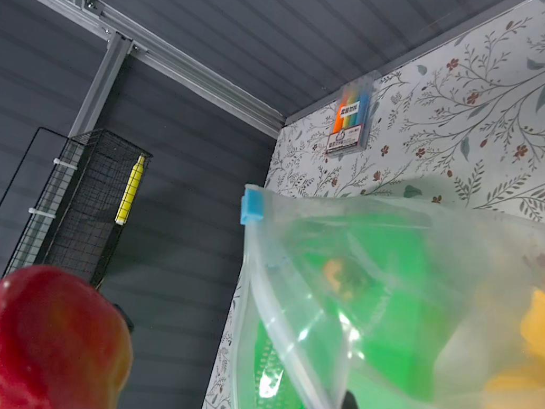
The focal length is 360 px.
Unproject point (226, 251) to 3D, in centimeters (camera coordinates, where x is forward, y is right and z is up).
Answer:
(86.8, -9.9, -10.4)

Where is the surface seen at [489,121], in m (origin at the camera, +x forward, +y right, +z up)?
(0.381, 0.255, 0.091)

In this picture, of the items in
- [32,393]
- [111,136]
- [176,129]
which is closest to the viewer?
[32,393]

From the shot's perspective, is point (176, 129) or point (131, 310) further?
point (176, 129)

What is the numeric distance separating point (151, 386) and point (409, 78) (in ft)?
2.415

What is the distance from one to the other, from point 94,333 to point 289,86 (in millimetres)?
749

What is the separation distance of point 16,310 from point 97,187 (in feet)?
2.197

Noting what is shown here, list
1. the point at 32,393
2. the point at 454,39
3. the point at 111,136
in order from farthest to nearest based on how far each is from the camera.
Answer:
the point at 111,136
the point at 454,39
the point at 32,393

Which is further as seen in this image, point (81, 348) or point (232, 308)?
point (232, 308)

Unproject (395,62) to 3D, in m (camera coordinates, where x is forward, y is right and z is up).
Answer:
(0.580, 0.211, 0.226)

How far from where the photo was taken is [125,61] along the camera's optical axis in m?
0.808

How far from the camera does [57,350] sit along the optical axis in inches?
4.77

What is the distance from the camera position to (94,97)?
29.96 inches

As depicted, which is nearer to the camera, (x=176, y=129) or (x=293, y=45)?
(x=293, y=45)

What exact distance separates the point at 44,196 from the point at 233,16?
44.6 cm

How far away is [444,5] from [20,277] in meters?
0.572

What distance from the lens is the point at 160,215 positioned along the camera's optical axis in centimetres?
81.0

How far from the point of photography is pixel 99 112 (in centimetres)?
76.5

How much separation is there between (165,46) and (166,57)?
0.021 m

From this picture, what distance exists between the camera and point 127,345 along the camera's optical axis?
0.473 feet

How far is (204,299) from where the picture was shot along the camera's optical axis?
834 mm

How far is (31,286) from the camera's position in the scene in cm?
12.5

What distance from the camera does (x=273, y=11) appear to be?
2.047ft
